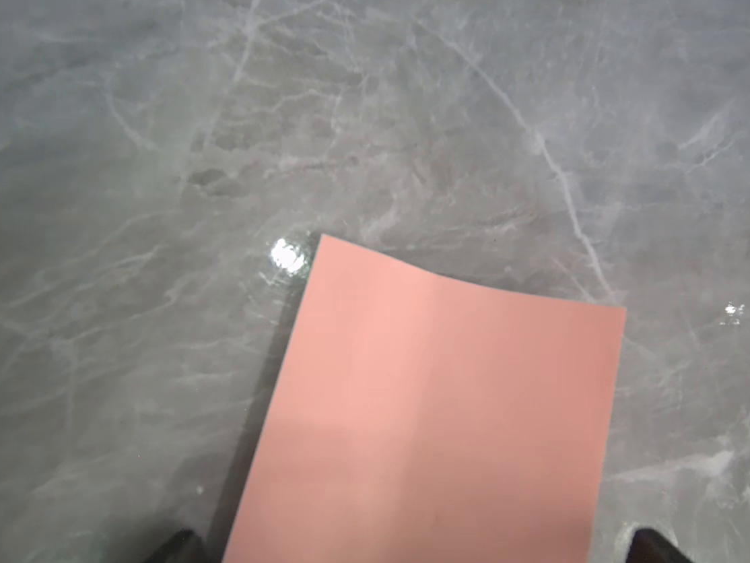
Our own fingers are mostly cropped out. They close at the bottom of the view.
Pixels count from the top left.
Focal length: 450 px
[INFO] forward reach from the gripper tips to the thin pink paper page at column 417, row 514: 0.012 m
